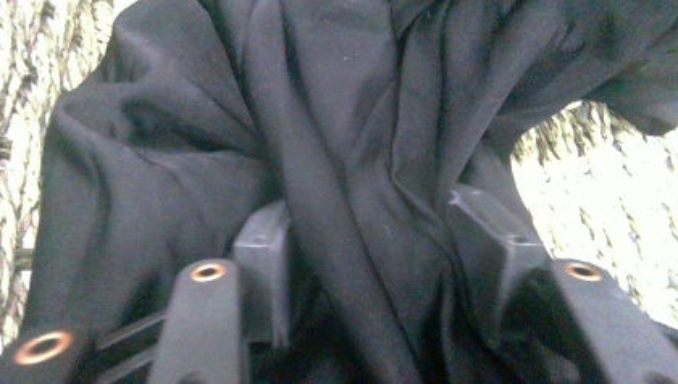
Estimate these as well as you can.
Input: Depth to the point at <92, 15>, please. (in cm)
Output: Close to 13.7 cm.
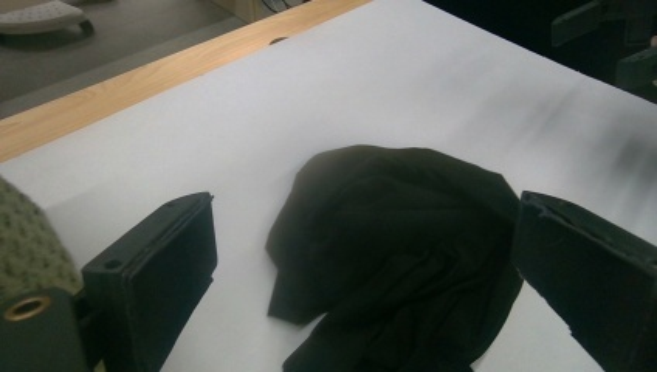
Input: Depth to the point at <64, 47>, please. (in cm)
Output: Close to 146.2 cm.
